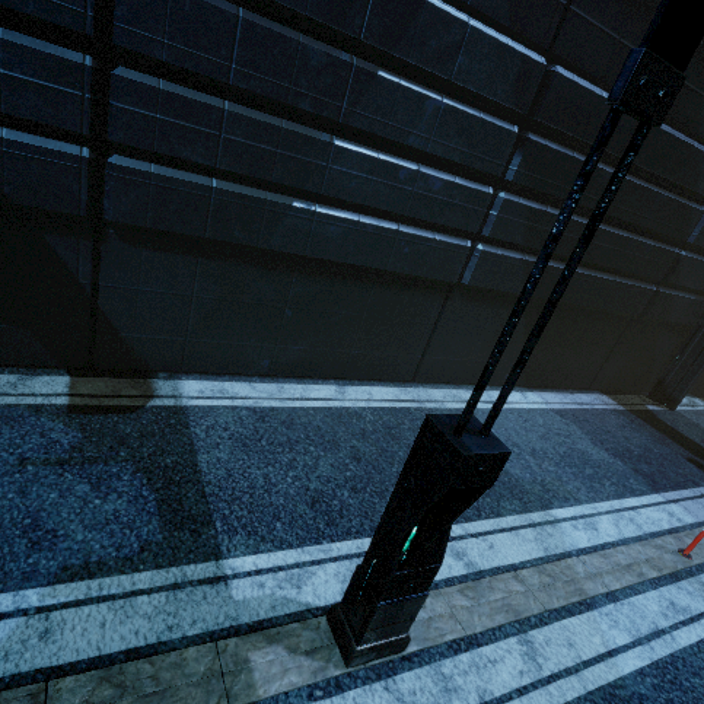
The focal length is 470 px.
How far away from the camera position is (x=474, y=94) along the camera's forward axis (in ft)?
23.5

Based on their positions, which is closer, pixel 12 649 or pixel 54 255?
pixel 12 649

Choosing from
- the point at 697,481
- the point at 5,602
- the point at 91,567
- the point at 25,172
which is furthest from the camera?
the point at 697,481

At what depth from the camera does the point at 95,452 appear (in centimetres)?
548

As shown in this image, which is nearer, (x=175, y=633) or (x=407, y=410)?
(x=175, y=633)

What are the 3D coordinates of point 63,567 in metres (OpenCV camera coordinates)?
(-2.64, 1.98, 4.09)

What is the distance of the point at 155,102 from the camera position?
18.1ft

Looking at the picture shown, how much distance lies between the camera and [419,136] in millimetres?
7092

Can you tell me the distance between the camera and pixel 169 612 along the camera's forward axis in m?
4.02

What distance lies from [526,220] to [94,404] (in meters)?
7.80

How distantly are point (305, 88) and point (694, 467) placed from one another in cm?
1101

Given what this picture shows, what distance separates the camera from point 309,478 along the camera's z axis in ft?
20.4

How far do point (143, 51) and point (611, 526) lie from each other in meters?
9.06

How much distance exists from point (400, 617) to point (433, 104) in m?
6.63

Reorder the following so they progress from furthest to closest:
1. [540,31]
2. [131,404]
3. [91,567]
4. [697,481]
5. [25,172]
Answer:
1. [697,481]
2. [540,31]
3. [131,404]
4. [25,172]
5. [91,567]

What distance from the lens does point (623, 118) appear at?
854 centimetres

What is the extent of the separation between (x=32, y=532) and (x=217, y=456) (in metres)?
2.20

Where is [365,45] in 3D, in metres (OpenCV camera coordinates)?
(0.16, -3.90, 6.23)

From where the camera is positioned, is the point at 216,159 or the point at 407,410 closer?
the point at 216,159

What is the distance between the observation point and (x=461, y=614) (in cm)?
494

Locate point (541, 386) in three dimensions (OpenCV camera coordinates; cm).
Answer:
(487, 94, 1211)

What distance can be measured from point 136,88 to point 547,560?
25.4 feet

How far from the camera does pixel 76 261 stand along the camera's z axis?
6131 mm
